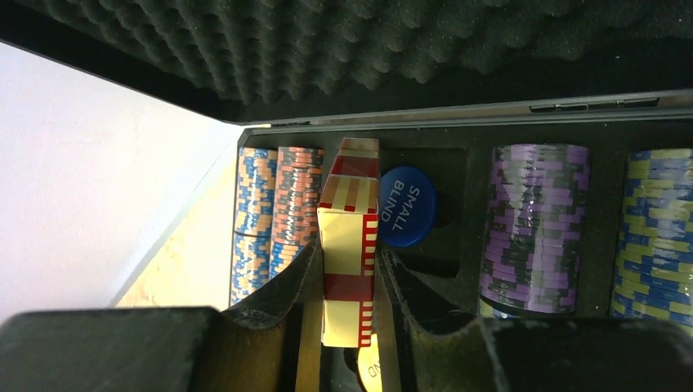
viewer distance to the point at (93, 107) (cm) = 31.5
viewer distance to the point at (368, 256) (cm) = 13.0
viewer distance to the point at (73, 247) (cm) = 51.6
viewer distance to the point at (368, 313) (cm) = 14.3
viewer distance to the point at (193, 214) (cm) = 48.7
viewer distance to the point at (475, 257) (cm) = 17.2
